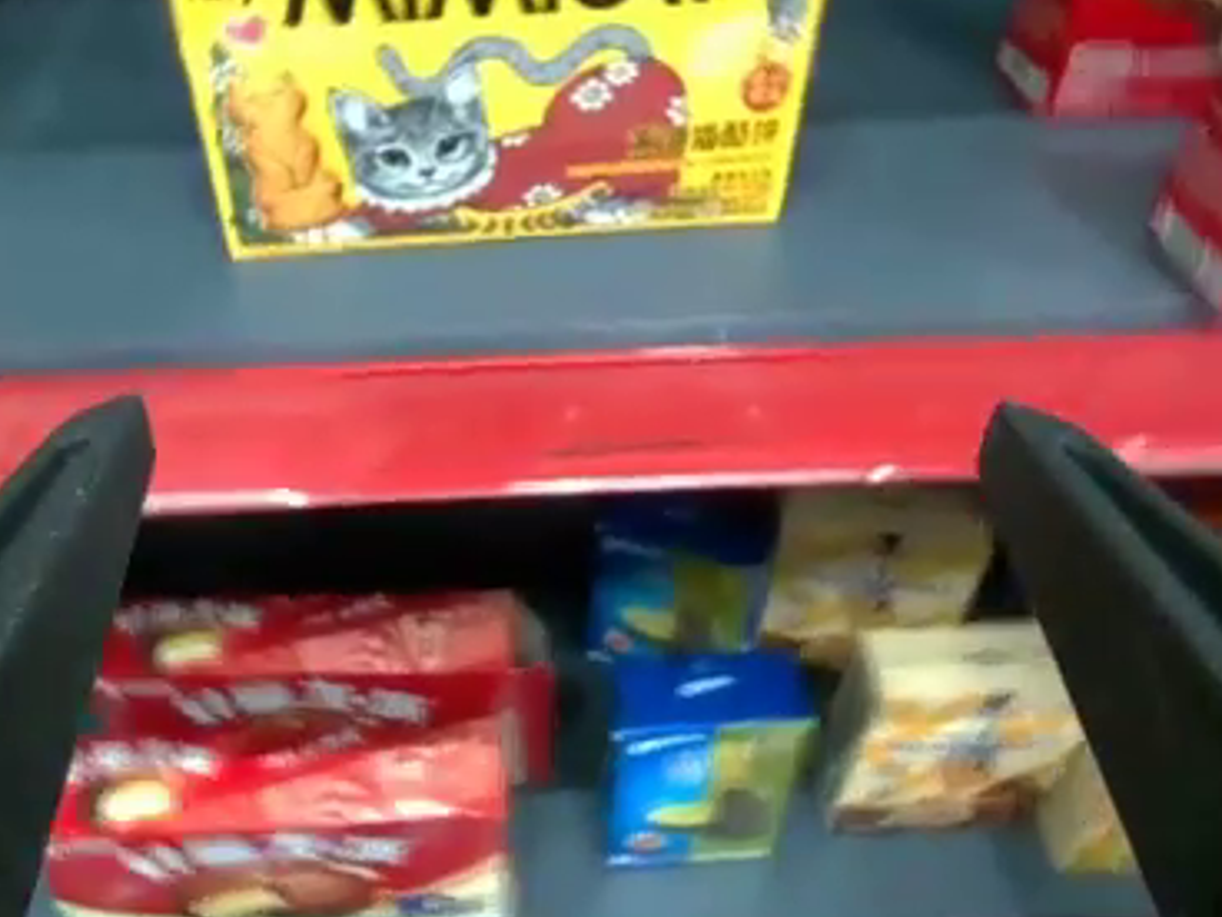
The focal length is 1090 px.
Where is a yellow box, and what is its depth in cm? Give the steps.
Position in the image: (496, 44)
Endpoints: (184, 61), (811, 61)
Apparent size = 811 - 184 = 627 px
True size ≈ 17.6 cm
Depth = focal length · true size / apparent size = 1090 · 17.6 / 627 = 30.6 cm
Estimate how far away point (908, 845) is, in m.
0.64
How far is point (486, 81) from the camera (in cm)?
30.1
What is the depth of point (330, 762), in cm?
54.7
